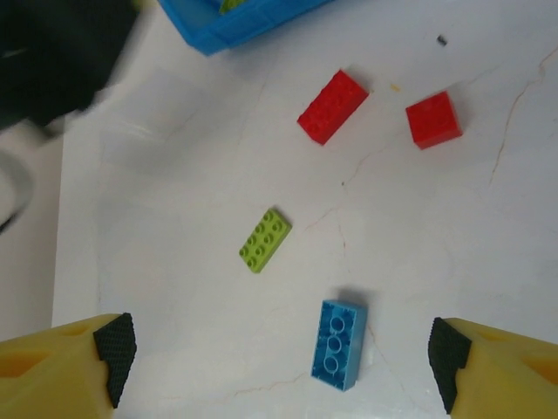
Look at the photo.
**Question:** Where would you grab the square red brick at [432, 117], its left or right side, to pull it in toward the middle of the image?
**Answer:** left

**Question:** An arm moving in from the image's right side grabs the first object it reaches horizontally. Which is it, the lime eight-stud brick at [272, 230] or the square red brick at [432, 117]?
**Answer:** the square red brick

